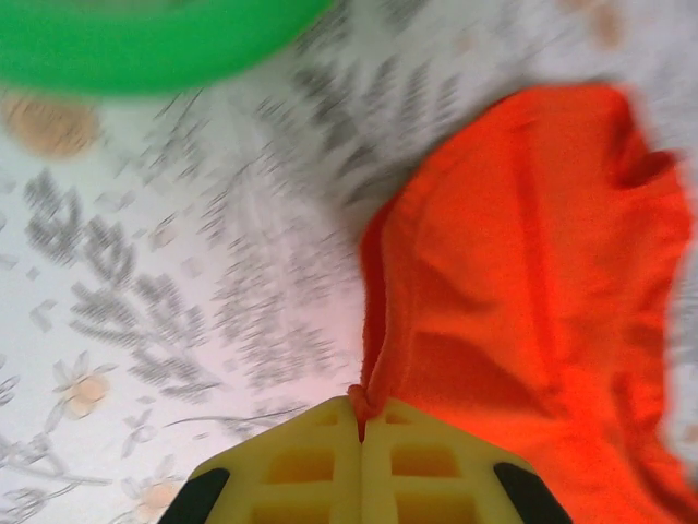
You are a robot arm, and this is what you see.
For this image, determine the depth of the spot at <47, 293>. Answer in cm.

~15.8 centimetres

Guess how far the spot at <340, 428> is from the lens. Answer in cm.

~7.7 centimetres

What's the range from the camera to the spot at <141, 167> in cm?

~16.6 centimetres

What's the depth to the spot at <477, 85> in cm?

~23.1 centimetres

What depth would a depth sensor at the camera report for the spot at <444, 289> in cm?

~23.3 centimetres

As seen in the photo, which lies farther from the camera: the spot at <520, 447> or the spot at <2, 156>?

the spot at <520, 447>

